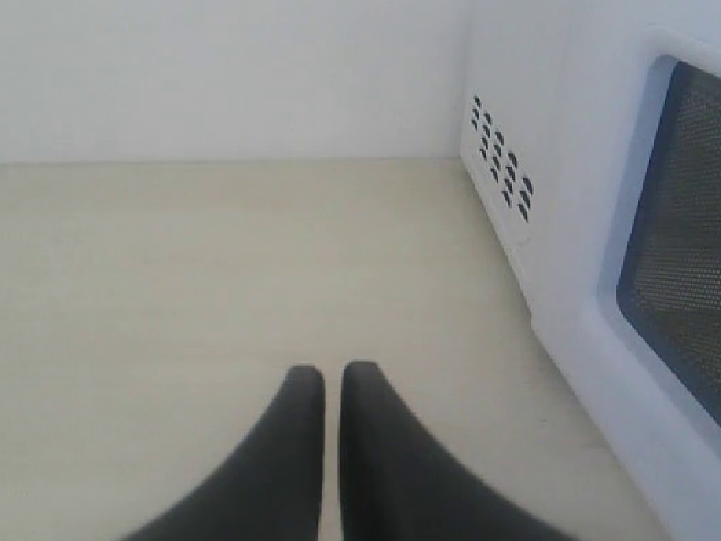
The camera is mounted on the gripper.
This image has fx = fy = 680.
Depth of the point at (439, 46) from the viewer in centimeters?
I'd say 59.6 centimeters.
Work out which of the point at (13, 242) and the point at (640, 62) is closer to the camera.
The point at (640, 62).
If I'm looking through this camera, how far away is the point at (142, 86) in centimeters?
About 59.9 centimeters.
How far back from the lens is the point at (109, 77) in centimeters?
Maybe 59.2 centimeters.
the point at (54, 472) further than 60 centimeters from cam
No.
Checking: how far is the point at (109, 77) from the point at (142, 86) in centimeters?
approx 2.9 centimeters
